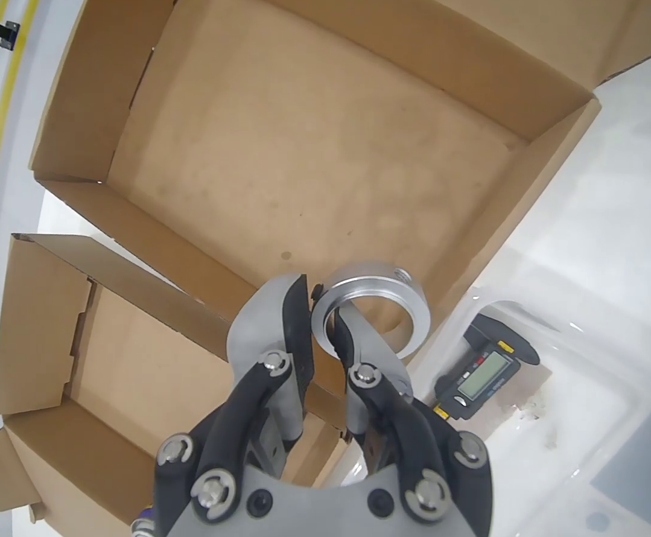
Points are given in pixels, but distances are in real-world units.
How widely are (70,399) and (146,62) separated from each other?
1.233 feet

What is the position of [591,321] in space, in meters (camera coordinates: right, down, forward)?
(0.195, 0.037, 0.203)

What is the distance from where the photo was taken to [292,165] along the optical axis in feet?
0.783

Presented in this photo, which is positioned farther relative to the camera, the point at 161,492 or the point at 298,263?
the point at 298,263

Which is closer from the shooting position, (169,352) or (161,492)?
(161,492)

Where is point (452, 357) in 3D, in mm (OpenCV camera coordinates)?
(100, 70, 223)

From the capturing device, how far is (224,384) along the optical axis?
269 mm

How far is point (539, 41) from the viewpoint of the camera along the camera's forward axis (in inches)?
5.63

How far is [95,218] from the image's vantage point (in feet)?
0.721

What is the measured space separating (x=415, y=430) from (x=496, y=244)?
0.117m

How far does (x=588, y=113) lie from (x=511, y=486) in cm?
27.5

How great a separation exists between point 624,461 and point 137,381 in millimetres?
459

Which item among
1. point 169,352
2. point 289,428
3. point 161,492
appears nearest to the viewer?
point 161,492

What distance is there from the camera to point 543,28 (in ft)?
0.470

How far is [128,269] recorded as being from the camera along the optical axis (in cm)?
26.0

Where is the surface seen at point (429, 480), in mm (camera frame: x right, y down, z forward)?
(22, 45, 57)

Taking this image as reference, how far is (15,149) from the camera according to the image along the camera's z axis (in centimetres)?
31.6

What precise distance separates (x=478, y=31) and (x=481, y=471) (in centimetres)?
19.4

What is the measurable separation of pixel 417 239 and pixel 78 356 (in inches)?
15.06

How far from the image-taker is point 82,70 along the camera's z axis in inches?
8.28

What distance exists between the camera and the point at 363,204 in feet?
0.754

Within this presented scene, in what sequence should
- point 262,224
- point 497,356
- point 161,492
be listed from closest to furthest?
1. point 161,492
2. point 497,356
3. point 262,224

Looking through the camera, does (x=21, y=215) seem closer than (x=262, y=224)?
No
